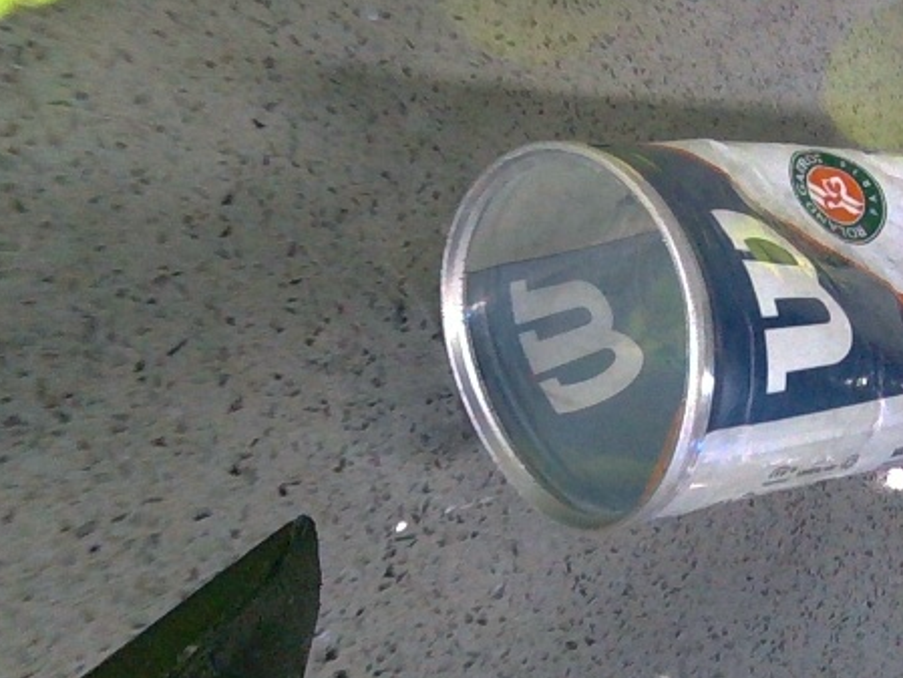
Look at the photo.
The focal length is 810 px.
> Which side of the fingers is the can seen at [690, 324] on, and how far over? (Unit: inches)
right: 0.4 inches
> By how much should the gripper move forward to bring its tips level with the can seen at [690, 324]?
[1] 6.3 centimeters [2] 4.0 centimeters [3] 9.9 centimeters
[2] 4.0 centimeters
